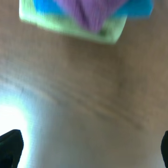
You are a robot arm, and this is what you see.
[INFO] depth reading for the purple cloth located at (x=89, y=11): 15.1 cm.
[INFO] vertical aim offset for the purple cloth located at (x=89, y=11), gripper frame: Up: 7.1 cm.
